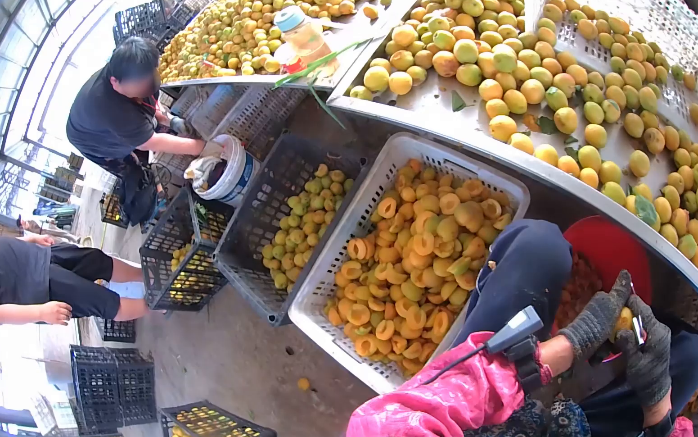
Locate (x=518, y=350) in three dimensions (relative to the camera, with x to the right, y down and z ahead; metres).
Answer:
(0.178, 0.134, 0.226)

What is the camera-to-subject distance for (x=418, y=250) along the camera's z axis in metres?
0.548

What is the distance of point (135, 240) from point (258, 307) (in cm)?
208.1

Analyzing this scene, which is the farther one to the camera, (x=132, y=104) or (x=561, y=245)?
(x=132, y=104)

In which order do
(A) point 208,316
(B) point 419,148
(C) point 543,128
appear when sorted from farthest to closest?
(A) point 208,316
(B) point 419,148
(C) point 543,128

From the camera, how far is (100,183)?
5.404 ft

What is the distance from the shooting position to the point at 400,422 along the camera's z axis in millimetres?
212

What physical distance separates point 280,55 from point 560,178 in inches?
24.83

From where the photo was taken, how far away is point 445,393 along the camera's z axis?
0.784 ft

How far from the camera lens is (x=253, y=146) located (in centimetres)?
121.6

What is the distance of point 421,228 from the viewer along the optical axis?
23.34 inches

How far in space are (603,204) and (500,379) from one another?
290 millimetres

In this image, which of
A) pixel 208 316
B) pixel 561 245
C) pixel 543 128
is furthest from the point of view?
pixel 208 316

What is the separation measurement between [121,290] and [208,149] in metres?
1.237

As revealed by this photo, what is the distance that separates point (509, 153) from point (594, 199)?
0.490ft

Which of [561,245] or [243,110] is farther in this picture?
[243,110]

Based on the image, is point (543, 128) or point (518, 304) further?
point (543, 128)

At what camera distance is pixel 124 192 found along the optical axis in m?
0.956

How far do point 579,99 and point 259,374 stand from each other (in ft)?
4.199

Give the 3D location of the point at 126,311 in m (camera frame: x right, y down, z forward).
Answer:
(-1.117, 0.433, 0.997)

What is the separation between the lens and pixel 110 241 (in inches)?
92.31

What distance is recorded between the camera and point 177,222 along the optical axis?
4.085 feet

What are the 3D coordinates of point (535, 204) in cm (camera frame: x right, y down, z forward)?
(59.8, -5.8, 74.5)
